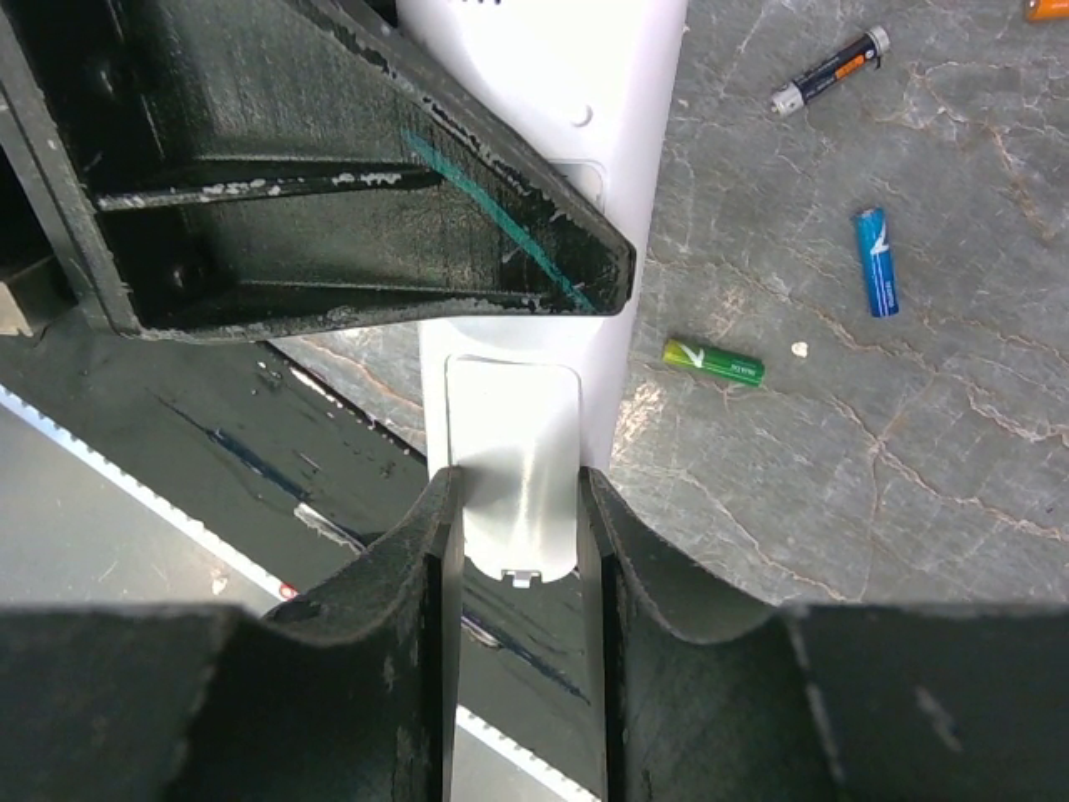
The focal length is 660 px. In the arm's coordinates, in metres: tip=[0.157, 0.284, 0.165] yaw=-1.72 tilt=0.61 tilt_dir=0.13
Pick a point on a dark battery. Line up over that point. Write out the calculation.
Dark battery: pixel (871, 49)
Going straight down, the gripper lands at: (521, 481)
Error right in the image ~ 0.101 m
Error up in the image ~ 0.113 m
Image right, in the arm's axes = (cos(yaw), sin(yaw)) = (cos(-1.72), sin(-1.72)) = (-0.149, -0.989)
Image up, in the arm's axes = (-sin(yaw), cos(yaw)) = (0.989, -0.149)
Move = error right * image right + error up * image up = 0.101 * (-0.149, -0.989) + 0.113 * (0.989, -0.149) = (0.097, -0.117) m
Target = tip + move = (0.157, 0.284) + (0.097, -0.117) = (0.254, 0.167) m
Length of the move = sqrt(0.097**2 + (-0.117)**2) = 0.152 m
Lined up to begin with (within 0.02 m)? 0.152 >= 0.02, so no
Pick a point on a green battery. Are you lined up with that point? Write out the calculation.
Green battery: pixel (710, 360)
Going straight down, the gripper lands at: (521, 481)
Error right in the image ~ 0.053 m
Error up in the image ~ -0.003 m
Image right, in the arm's axes = (cos(yaw), sin(yaw)) = (cos(-1.72), sin(-1.72)) = (-0.149, -0.989)
Image up, in the arm's axes = (-sin(yaw), cos(yaw)) = (0.989, -0.149)
Move = error right * image right + error up * image up = 0.053 * (-0.149, -0.989) + (-0.003) * (0.989, -0.149) = (-0.011, -0.052) m
Target = tip + move = (0.157, 0.284) + (-0.011, -0.052) = (0.146, 0.232) m
Length of the move = sqrt((-0.011)**2 + (-0.052)**2) = 0.053 m
Lined up (within 0.02 m)? 0.053 >= 0.02, so no
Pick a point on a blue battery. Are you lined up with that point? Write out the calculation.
Blue battery: pixel (874, 246)
Going straight down, the gripper lands at: (521, 481)
Error right in the image ~ 0.112 m
Error up in the image ~ 0.044 m
Image right, in the arm's axes = (cos(yaw), sin(yaw)) = (cos(-1.72), sin(-1.72)) = (-0.149, -0.989)
Image up, in the arm's axes = (-sin(yaw), cos(yaw)) = (0.989, -0.149)
Move = error right * image right + error up * image up = 0.112 * (-0.149, -0.989) + 0.044 * (0.989, -0.149) = (0.027, -0.117) m
Target = tip + move = (0.157, 0.284) + (0.027, -0.117) = (0.184, 0.167) m
Length of the move = sqrt(0.027**2 + (-0.117)**2) = 0.120 m
Lined up (within 0.02 m)? 0.120 >= 0.02, so no
